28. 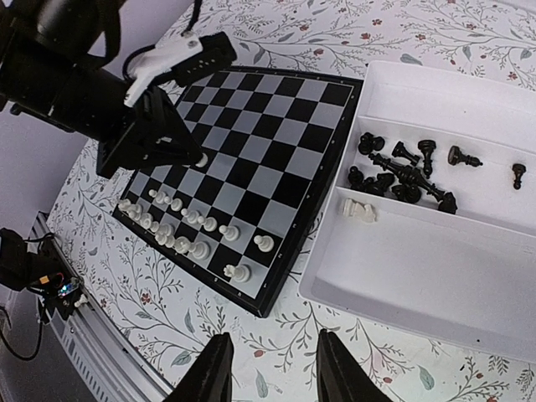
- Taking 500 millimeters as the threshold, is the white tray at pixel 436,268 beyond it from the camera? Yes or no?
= no
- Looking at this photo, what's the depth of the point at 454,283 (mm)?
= 209
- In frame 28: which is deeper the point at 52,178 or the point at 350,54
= point at 52,178
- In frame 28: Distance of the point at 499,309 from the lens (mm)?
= 182
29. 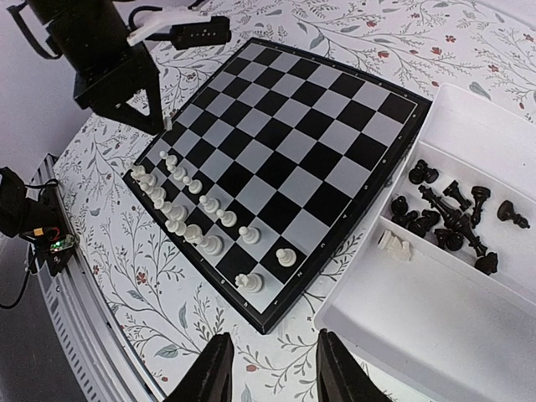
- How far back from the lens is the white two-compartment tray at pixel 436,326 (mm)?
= 194
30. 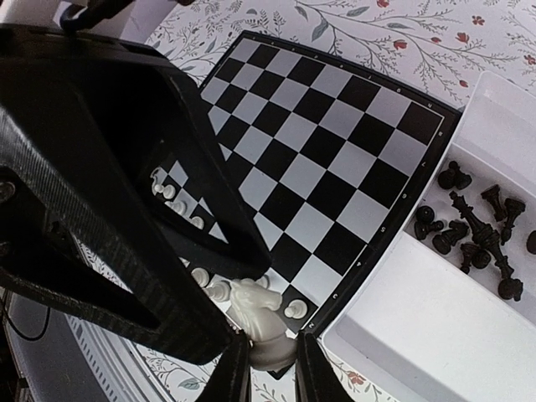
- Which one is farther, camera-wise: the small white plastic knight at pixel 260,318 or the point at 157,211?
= point at 157,211
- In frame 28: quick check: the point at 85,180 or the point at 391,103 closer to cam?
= point at 391,103
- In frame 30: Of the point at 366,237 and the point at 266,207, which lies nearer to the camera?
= point at 366,237
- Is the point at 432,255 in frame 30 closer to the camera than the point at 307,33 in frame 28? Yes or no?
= yes
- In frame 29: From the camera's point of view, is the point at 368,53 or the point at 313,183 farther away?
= point at 368,53
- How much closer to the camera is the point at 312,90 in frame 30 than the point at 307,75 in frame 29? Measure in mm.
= 54
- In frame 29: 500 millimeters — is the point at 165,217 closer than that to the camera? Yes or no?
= yes
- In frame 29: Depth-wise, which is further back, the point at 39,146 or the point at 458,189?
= point at 39,146
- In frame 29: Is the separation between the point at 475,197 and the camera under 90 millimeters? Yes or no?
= no
